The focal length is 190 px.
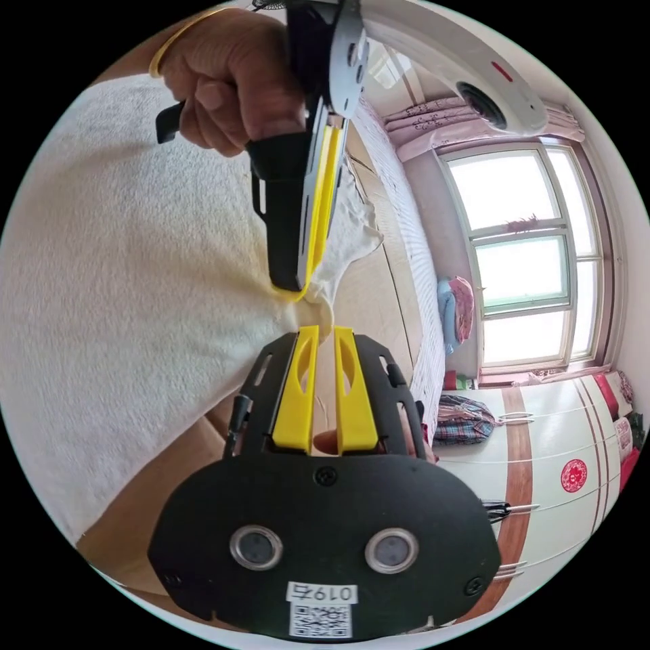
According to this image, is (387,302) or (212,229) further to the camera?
(387,302)

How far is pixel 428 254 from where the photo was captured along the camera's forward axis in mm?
1671

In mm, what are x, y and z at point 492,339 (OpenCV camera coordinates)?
(2531, 153, 2226)

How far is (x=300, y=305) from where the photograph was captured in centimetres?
22.5

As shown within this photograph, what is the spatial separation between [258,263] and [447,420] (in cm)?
225.4

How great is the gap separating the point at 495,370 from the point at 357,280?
3.314 metres

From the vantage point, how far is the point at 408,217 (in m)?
1.156

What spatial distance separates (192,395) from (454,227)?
2643 millimetres

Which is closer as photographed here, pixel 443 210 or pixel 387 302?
pixel 387 302

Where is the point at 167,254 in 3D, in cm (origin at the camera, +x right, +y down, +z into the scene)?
(-12.4, -5.8, 11.2)

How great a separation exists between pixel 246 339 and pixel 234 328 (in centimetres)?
1.5

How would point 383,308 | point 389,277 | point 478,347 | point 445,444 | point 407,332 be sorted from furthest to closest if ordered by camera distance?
1. point 478,347
2. point 445,444
3. point 407,332
4. point 389,277
5. point 383,308

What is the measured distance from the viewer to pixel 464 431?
1.462 meters

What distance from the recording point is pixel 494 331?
7.114 ft

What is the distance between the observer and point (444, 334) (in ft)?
5.930

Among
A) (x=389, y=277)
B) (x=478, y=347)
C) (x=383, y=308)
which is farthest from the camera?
(x=478, y=347)

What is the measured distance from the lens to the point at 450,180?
1.532 meters

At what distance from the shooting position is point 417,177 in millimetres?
1661

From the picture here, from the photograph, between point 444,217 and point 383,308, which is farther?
point 444,217

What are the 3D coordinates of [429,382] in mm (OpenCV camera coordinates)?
(609, 308, 993)

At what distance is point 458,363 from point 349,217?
2886 mm

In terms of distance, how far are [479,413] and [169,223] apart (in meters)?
2.536

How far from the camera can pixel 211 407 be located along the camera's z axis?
5.08 inches
